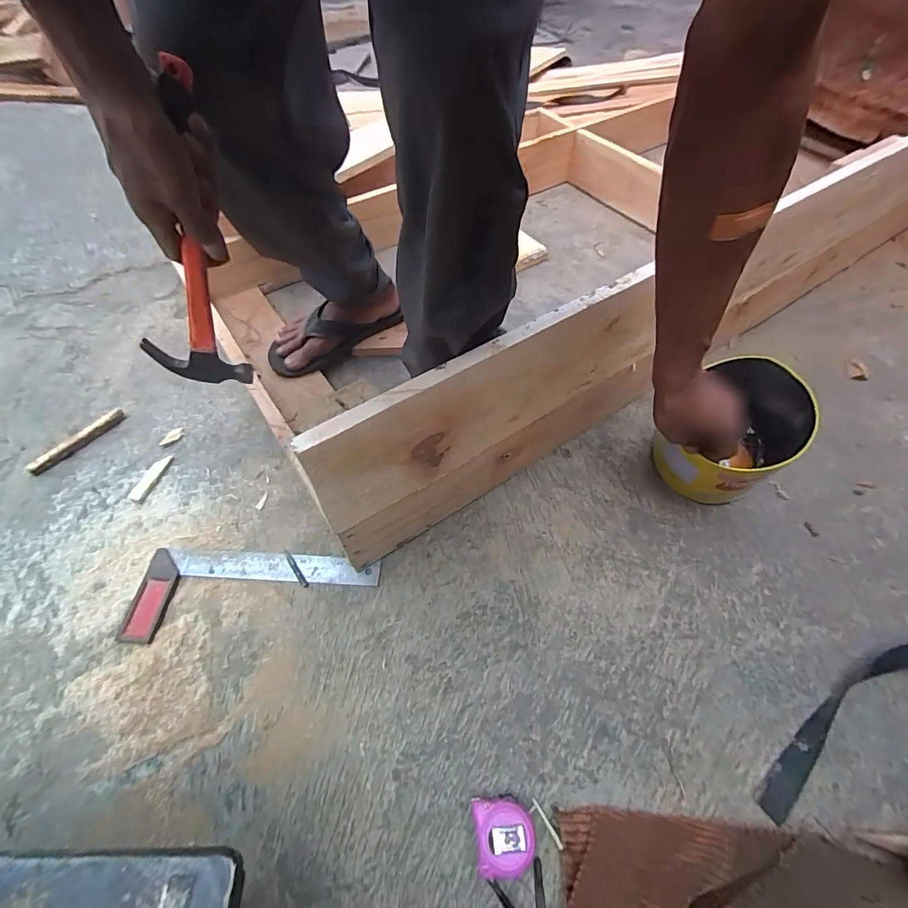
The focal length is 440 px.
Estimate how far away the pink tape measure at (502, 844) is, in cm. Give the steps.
Edges: (502, 796), (502, 882)
Actual size ≈ 8.3 cm
Size in the image = 882 - 796 = 86 px
Distance = focal length · actual size / size in the image = 440 · 8.3 / 86 = 42.5 cm
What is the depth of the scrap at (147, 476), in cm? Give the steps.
Edges: (169, 455), (133, 502)
Actual size ≈ 8.9 cm
Size in the image = √((169 - 133)² + (502 - 455)²) = 59 px
Distance = focal length · actual size / size in the image = 440 · 8.9 / 59 = 66.4 cm
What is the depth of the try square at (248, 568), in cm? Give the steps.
Edges: (117, 631), (380, 565)
Actual size ≈ 34.7 cm
Size in the image = √((380 - 117)² + (631 - 565)²) = 271 px
Distance = focal length · actual size / size in the image = 440 · 34.7 / 271 = 56.3 cm
